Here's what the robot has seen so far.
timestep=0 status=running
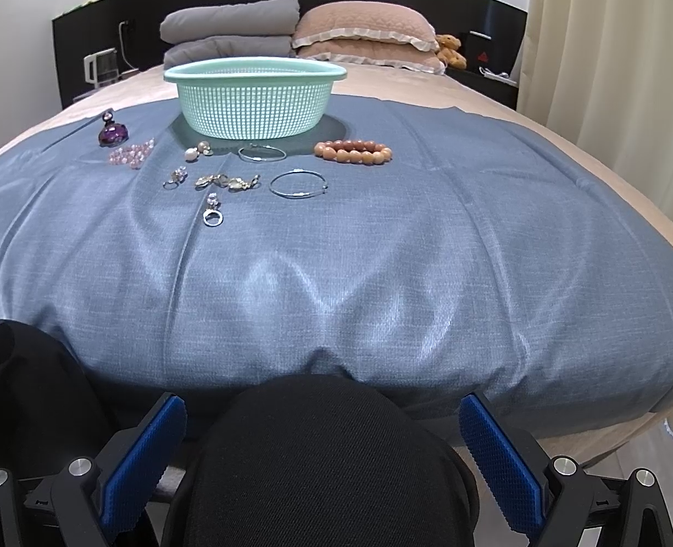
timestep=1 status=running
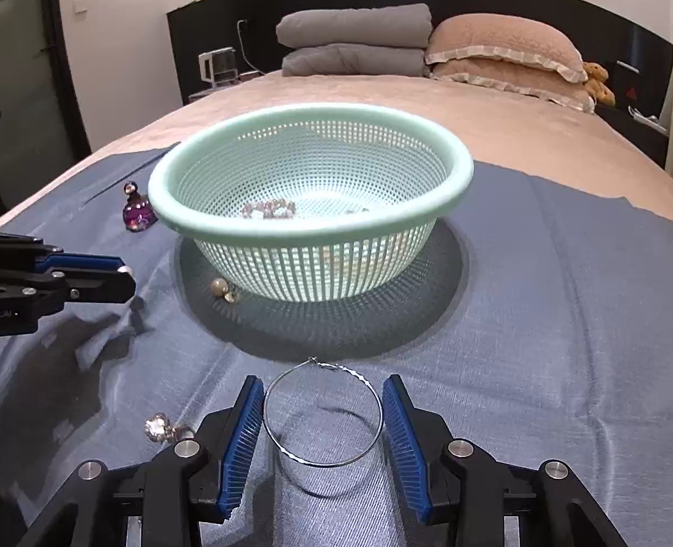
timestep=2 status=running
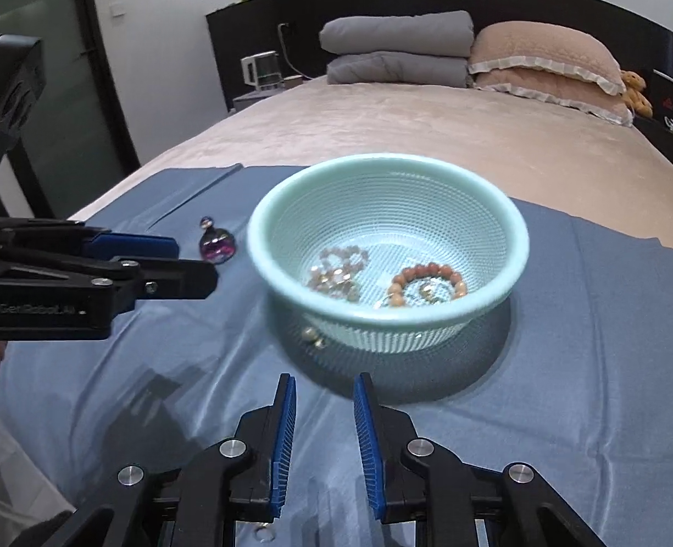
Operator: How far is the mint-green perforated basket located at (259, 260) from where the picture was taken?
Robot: Roughly 20.8 centimeters.
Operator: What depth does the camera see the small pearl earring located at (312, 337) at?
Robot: Roughly 25.0 centimeters.
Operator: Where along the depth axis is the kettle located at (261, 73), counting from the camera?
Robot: Roughly 158.3 centimeters.
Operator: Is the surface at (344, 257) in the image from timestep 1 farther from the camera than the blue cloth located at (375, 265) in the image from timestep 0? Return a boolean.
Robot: False
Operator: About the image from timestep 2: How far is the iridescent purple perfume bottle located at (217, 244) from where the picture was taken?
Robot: Roughly 34.4 centimeters.
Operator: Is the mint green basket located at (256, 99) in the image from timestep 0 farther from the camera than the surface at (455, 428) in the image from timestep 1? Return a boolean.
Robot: True
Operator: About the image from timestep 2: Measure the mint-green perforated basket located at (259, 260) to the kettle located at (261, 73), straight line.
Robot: Roughly 179.1 centimeters.
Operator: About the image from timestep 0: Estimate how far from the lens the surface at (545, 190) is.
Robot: Roughly 30.3 centimeters.
